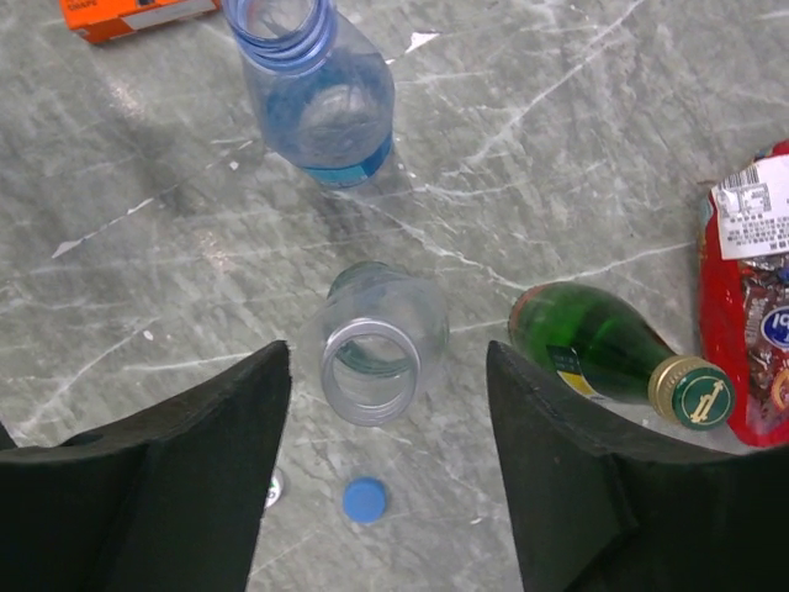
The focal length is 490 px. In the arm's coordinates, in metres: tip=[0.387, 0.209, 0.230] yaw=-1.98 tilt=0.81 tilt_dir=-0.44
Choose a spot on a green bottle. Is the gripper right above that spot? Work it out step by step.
Green bottle: at (580, 332)
Spot straight below the gripper: (390, 298)
Error right in the image ≈ 0.099 m
Error up in the image ≈ -0.009 m
Image right, in the arm's axes = (cos(yaw), sin(yaw)) = (cos(-1.98), sin(-1.98)) = (-0.398, -0.917)
Image up, in the arm's axes = (-sin(yaw), cos(yaw)) = (0.917, -0.398)
Move = error right · image right + error up · image up = 0.099 · (-0.398, -0.917) + (-0.009) · (0.917, -0.398) = (-0.048, -0.087) m
Target = tip + move = (0.387, 0.209) + (-0.048, -0.087) = (0.339, 0.122) m
Length of the move = √((-0.048)² + (-0.087)²) = 0.099 m
Lined up (within 0.02 m)? 0.099 ≥ 0.02, so no
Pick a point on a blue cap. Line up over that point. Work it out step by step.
Blue cap: at (365, 492)
Spot straight below the gripper: (390, 298)
Error right in the image ≈ -0.019 m
Error up in the image ≈ -0.147 m
Image right, in the arm's axes = (cos(yaw), sin(yaw)) = (cos(-1.98), sin(-1.98)) = (-0.398, -0.917)
Image up, in the arm's axes = (-sin(yaw), cos(yaw)) = (0.917, -0.398)
Move = error right · image right + error up · image up = -0.019 · (-0.398, -0.917) + (-0.147) · (0.917, -0.398) = (-0.127, 0.076) m
Target = tip + move = (0.387, 0.209) + (-0.127, 0.076) = (0.260, 0.285) m
Length of the move = √((-0.127)² + 0.076²) = 0.148 m
Already lined up (within 0.02 m)? 0.148 ≥ 0.02, so no
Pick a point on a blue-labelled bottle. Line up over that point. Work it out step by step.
Blue-labelled bottle: at (318, 80)
Spot straight below the gripper: (390, 298)
Error right in the image ≈ -0.023 m
Error up in the image ≈ 0.089 m
Image right, in the arm's axes = (cos(yaw), sin(yaw)) = (cos(-1.98), sin(-1.98)) = (-0.398, -0.917)
Image up, in the arm's axes = (-sin(yaw), cos(yaw)) = (0.917, -0.398)
Move = error right · image right + error up · image up = -0.023 · (-0.398, -0.917) + 0.089 · (0.917, -0.398) = (0.091, -0.014) m
Target = tip + move = (0.387, 0.209) + (0.091, -0.014) = (0.478, 0.195) m
Length of the move = √(0.091² + (-0.014)²) = 0.092 m
Already lined up (within 0.02 m)? 0.092 ≥ 0.02, so no
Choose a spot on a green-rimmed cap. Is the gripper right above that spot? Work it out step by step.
Green-rimmed cap: at (692, 391)
Spot straight below the gripper: (390, 298)
Error right in the image ≈ 0.116 m
Error up in the image ≈ -0.021 m
Image right, in the arm's axes = (cos(yaw), sin(yaw)) = (cos(-1.98), sin(-1.98)) = (-0.398, -0.917)
Image up, in the arm's axes = (-sin(yaw), cos(yaw)) = (0.917, -0.398)
Move = error right · image right + error up · image up = 0.116 · (-0.398, -0.917) + (-0.021) · (0.917, -0.398) = (-0.065, -0.098) m
Target = tip + move = (0.387, 0.209) + (-0.065, -0.098) = (0.322, 0.111) m
Length of the move = √((-0.065)² + (-0.098)²) = 0.118 m
Lined up (within 0.02 m)? 0.118 ≥ 0.02, so no
